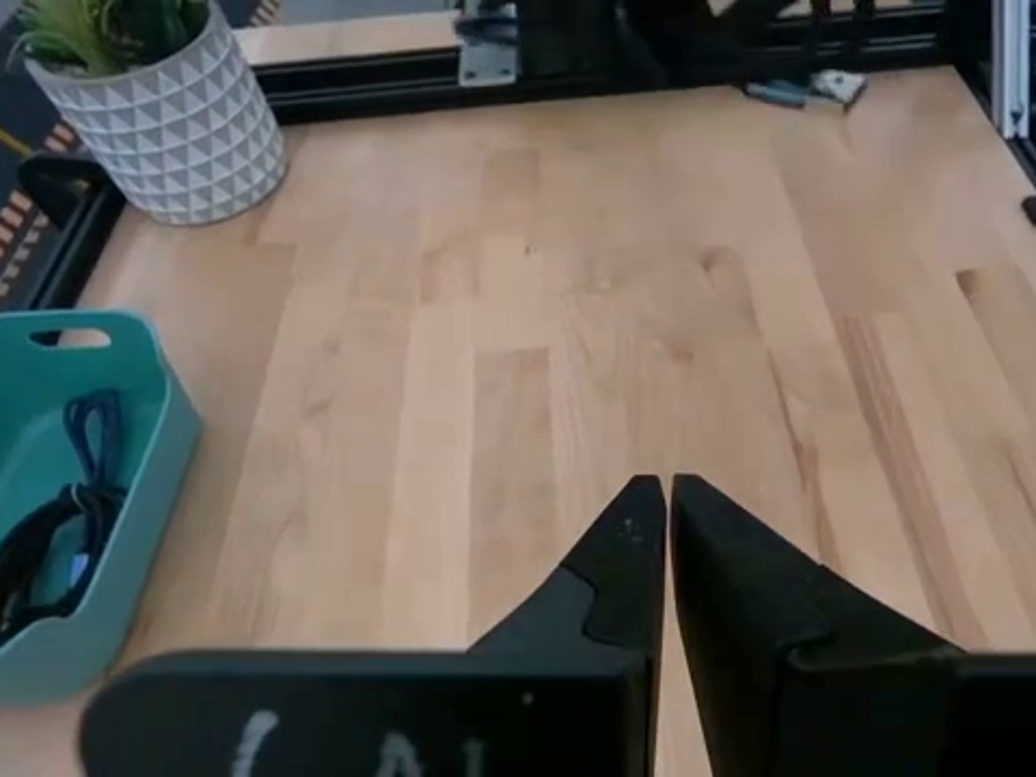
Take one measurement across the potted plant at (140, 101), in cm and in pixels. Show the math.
Actual size ≈ 12.2 cm
Edge pixels: (81, 133), (240, 50)
Apparent size = sqrt((240 - 81)^2 + (133 - 50)^2) = 179 px
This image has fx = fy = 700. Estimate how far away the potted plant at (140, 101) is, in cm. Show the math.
Depth = focal length * actual size / apparent size = 700 * 12.2 / 179 = 47.7 cm
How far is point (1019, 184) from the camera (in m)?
0.526
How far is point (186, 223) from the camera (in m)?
0.542
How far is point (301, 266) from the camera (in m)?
0.516
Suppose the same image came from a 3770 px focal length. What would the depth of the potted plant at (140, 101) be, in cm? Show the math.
Depth = focal length * actual size / apparent size = 3770 * 12.2 / 179 = 256.9 cm
